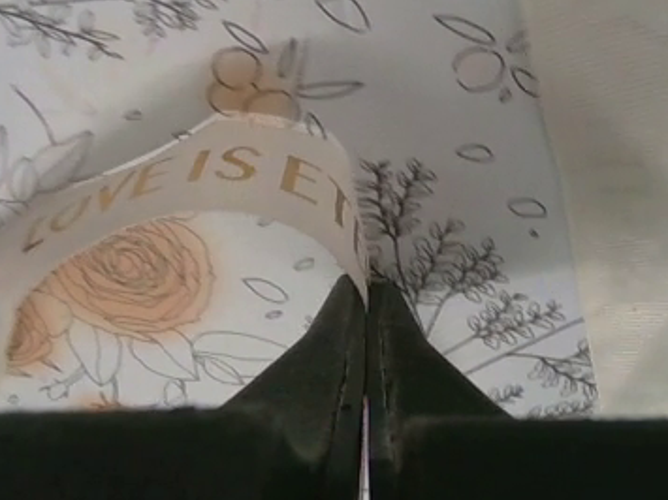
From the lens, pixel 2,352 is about 18.1 centimetres away.
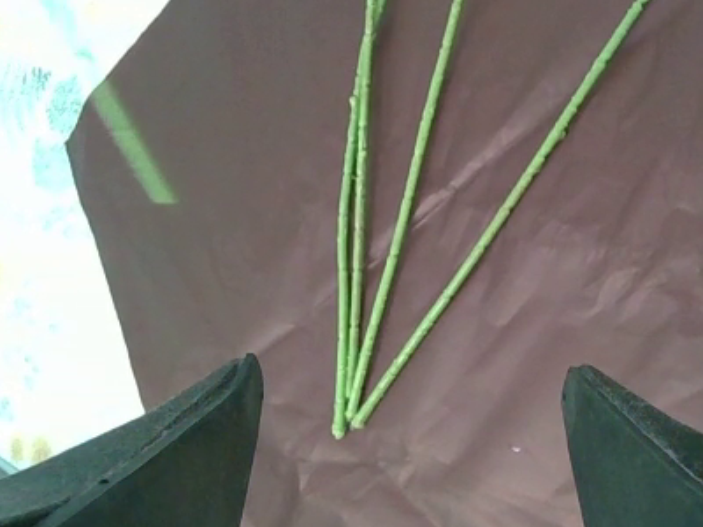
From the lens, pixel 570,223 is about 30.4 centimetres away.
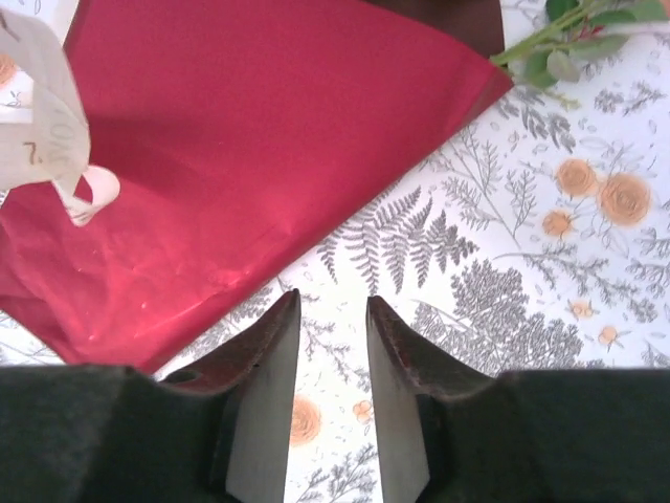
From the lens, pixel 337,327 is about 31.3 centimetres away.
